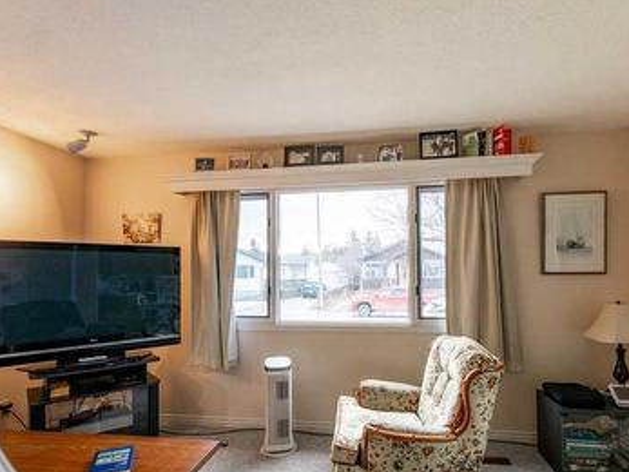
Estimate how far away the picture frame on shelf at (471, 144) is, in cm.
282.8
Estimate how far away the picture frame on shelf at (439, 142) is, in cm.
287.5
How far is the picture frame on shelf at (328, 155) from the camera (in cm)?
305.9
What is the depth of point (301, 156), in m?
3.09
